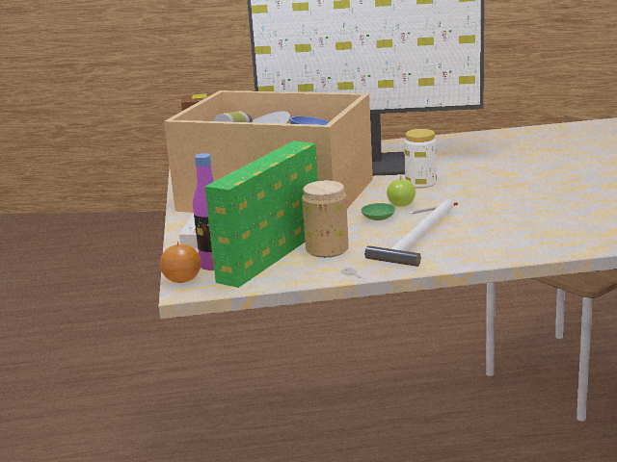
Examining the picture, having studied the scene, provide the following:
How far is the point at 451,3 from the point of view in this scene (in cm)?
222.5

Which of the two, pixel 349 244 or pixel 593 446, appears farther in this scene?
pixel 593 446

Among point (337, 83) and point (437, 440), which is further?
point (437, 440)

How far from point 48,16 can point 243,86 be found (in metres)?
1.043

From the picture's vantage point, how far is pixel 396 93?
7.599ft

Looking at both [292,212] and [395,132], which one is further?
[395,132]

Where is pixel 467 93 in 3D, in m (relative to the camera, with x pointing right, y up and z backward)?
(0.400, 0.347, -2.306)

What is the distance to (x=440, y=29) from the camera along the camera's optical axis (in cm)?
225.0

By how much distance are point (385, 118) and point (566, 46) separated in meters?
0.934

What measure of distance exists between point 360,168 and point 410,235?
360 mm

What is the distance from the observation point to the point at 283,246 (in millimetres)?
1865

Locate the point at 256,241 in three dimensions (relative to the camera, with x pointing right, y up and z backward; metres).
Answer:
(-0.100, -0.020, -1.776)

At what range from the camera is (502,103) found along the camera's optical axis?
450.6 cm

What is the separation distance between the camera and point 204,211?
1.785 meters

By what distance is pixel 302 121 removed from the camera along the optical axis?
219.3cm

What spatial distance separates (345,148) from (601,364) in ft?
5.282

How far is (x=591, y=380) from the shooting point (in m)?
3.104
